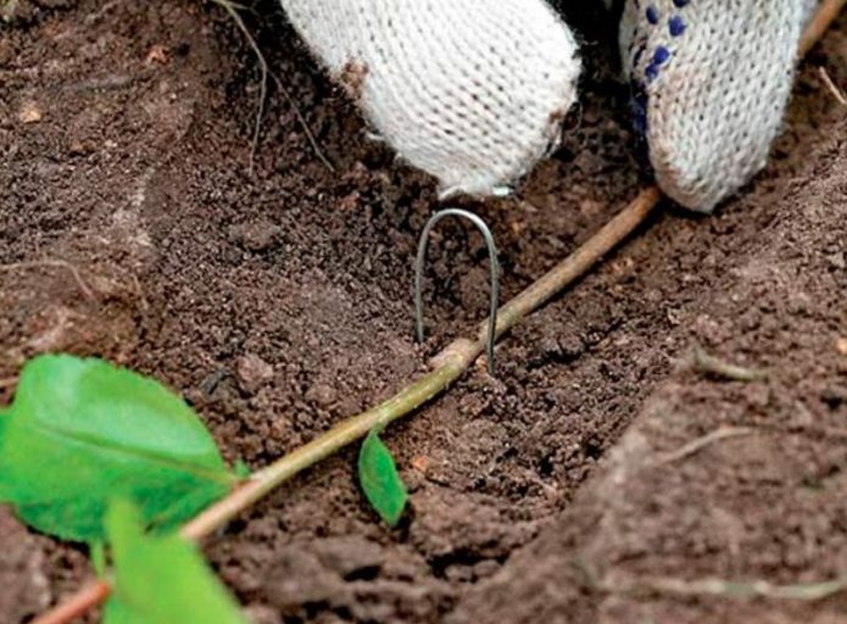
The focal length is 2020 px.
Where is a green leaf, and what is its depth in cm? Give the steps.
Pixel: (382, 479)
Edge pixels: (368, 434), (395, 525)
Span in the image = sqrt((395 - 368)**2 + (525 - 434)**2) = 95 px
Physical span ~ 2.0 cm
Depth = focal length * physical span / span in the image = 2020 * 2.0 / 95 = 42.5 cm
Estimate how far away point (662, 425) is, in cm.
40.9
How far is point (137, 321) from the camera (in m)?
0.451
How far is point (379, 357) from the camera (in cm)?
47.6
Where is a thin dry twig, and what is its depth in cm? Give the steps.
Pixel: (705, 443)
Edge pixels: (657, 462), (754, 429)
Span in the image = sqrt((754 - 657)**2 + (462 - 429)**2) = 102 px
Physical span ~ 2.0 cm
Depth = focal length * physical span / span in the image = 2020 * 2.0 / 102 = 39.6 cm
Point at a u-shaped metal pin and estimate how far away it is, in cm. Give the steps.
Pixel: (492, 268)
Edge pixels: (444, 210), (491, 375)
Span in the image = sqrt((491 - 444)**2 + (375 - 210)**2) = 172 px
Physical span ~ 4.0 cm
Depth = focal length * physical span / span in the image = 2020 * 4.0 / 172 = 47.0 cm
